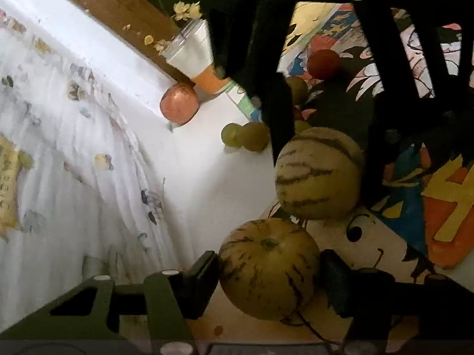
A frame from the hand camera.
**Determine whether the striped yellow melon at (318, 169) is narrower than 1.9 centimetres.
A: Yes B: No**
B

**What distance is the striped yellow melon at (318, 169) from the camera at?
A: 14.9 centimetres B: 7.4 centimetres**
A

